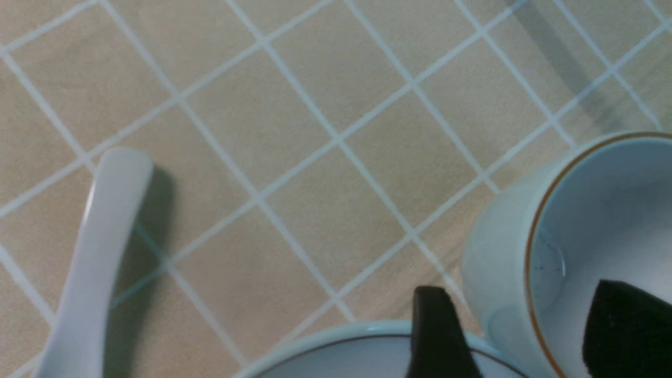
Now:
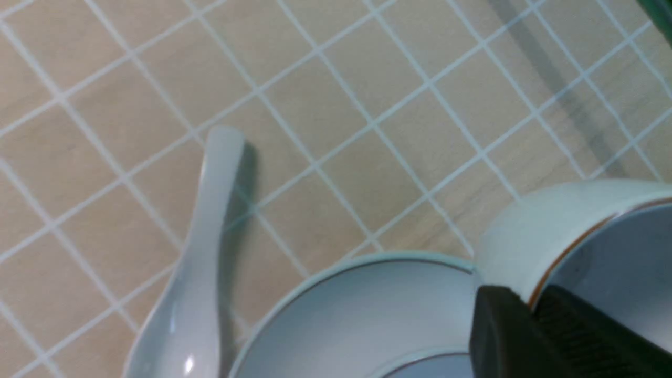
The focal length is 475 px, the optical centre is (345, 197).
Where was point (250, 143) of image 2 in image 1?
[163, 170]
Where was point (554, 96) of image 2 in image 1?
[576, 98]
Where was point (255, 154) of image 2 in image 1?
[173, 186]
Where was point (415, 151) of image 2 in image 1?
[394, 175]
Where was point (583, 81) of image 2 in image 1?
[611, 77]
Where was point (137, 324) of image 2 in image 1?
out of view
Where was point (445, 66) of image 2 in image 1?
[433, 61]
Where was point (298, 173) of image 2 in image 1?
[233, 210]
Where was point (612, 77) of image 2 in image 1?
[648, 73]
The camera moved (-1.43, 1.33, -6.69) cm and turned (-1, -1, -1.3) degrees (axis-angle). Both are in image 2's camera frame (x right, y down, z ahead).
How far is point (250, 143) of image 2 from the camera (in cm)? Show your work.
In image 1: (163, 170)
Lens distortion: small
With the camera's turn undone = (163, 170) rotated by (1, 1, 1.3) degrees = (173, 158)
Parallax in x = 173 - 250 = -77 px
Pixels from centre = 173 - 345 = -172 px
Depth = (focal length * move right - pixels from centre * move ahead) / parallax = (475 * (-1.43) - (-172) * (-6.69)) / (-77) = (-679.25 - 1150.68) / (-77) = -1829.93 / (-77) = 23.8 cm
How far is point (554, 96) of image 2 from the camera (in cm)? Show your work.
In image 1: (576, 98)
Lens distortion: small
With the camera's turn undone = (576, 98) rotated by (1, 1, 1.3) degrees = (590, 94)
Parallax in x = 590 - 554 = 36 px
Pixels from centre = 590 - 345 = 245 px
Depth = (focal length * move right - pixels from centre * move ahead) / parallax = (475 * (-1.43) - 245 * (-6.69)) / 36 = (-679.25 - (-1639.05)) / 36 = 959.8 / 36 = 26.7 cm
